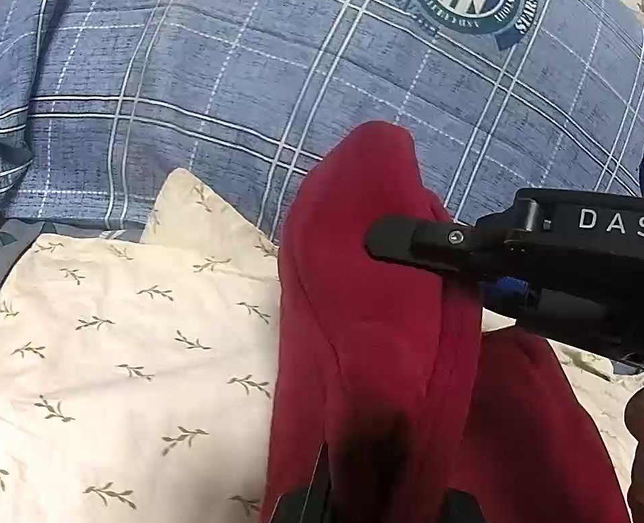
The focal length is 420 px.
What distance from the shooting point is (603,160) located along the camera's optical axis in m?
0.37

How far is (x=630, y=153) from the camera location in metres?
0.37

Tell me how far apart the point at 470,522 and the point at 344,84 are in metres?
0.33

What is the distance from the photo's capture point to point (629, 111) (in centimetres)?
35.4

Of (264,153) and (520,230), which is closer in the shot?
(520,230)

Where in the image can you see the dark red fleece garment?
(372, 347)

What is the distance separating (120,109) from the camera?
30.7cm

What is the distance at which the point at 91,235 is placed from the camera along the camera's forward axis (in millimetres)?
317

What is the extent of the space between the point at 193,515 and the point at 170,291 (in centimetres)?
16.0

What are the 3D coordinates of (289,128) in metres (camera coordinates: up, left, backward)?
(0.111, 0.029, -0.334)

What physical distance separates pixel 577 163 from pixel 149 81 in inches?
16.05

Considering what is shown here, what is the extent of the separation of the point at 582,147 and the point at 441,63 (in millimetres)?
173

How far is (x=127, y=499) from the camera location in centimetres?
15.5

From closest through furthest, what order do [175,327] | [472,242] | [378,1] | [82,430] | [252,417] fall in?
[472,242]
[82,430]
[252,417]
[175,327]
[378,1]

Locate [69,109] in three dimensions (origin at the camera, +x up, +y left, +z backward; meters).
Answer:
(0.144, 0.221, -0.300)

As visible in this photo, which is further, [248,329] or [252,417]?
[248,329]

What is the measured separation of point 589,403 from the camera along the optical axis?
0.36 meters

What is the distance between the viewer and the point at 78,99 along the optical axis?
300 mm
